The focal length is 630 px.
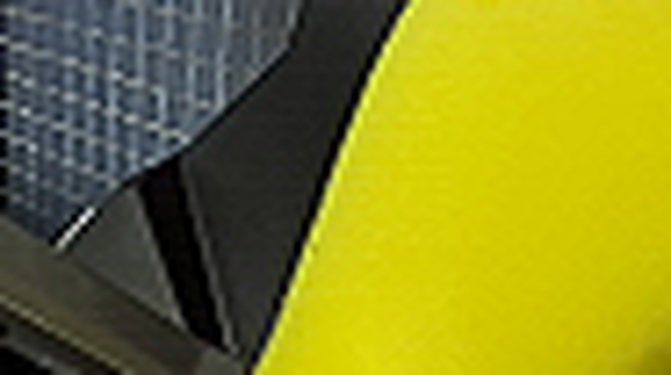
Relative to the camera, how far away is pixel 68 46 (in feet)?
3.31

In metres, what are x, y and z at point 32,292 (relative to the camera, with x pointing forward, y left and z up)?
(0.262, 0.121, -0.042)

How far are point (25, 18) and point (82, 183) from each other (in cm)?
28.1

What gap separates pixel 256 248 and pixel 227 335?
0.08 metres

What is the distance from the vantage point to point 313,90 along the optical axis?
418 millimetres

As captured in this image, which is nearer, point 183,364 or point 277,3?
point 183,364

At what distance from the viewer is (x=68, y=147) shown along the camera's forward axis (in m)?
1.05

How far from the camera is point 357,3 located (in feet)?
1.24

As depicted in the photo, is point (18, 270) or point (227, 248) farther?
point (227, 248)

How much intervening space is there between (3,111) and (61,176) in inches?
7.37

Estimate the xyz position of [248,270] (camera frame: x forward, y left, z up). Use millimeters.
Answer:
(486, 65, -64)

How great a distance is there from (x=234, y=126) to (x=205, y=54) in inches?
14.53

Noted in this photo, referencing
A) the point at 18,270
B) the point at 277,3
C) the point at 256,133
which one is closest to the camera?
the point at 18,270

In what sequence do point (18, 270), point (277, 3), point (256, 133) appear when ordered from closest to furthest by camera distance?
point (18, 270), point (256, 133), point (277, 3)

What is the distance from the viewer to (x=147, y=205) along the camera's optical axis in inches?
20.41

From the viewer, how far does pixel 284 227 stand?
0.46 meters

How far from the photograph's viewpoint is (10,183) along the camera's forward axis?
1.17 meters

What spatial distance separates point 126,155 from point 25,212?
0.32 m

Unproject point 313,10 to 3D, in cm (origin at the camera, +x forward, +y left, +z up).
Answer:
(40.0, 1.2, 10.8)

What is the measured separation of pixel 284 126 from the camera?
0.45m

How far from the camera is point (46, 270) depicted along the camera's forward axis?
0.894ft

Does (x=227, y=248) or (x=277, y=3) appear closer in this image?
(x=227, y=248)

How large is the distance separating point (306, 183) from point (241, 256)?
0.09 meters
